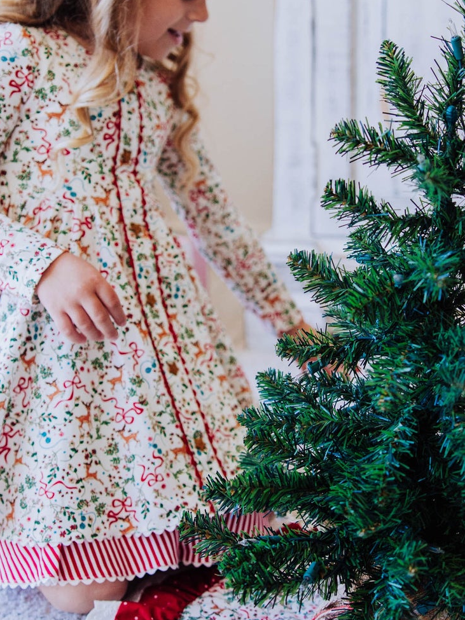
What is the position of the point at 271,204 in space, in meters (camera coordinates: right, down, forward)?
(0.08, -0.23, 2.18)

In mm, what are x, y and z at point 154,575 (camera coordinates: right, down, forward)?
(-82, 281, 1081)

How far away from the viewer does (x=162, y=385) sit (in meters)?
1.08

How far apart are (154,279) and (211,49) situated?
45.1 inches

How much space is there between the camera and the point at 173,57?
1270 mm

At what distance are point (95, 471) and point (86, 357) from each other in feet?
0.38

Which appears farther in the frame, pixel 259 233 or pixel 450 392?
pixel 259 233

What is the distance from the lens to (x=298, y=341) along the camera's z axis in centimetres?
82

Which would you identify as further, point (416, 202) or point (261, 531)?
point (261, 531)

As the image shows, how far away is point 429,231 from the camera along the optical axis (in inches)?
29.9

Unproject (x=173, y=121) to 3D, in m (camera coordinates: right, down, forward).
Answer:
(-0.07, -0.23, 1.24)

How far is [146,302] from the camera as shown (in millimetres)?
1114

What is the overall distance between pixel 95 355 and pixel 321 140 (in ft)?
2.74

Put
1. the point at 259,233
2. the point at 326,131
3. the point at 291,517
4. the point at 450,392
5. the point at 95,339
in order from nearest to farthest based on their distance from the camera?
the point at 450,392 → the point at 95,339 → the point at 291,517 → the point at 326,131 → the point at 259,233

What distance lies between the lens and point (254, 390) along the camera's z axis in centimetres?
156

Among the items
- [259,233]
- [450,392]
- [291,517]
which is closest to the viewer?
[450,392]

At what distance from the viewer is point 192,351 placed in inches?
45.2

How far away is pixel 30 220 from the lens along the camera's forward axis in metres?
1.07

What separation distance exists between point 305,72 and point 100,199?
76cm

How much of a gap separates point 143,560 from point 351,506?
34cm

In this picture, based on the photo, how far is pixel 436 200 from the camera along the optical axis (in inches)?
28.9

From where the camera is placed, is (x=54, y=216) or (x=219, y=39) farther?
(x=219, y=39)

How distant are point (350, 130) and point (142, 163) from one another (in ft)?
1.47
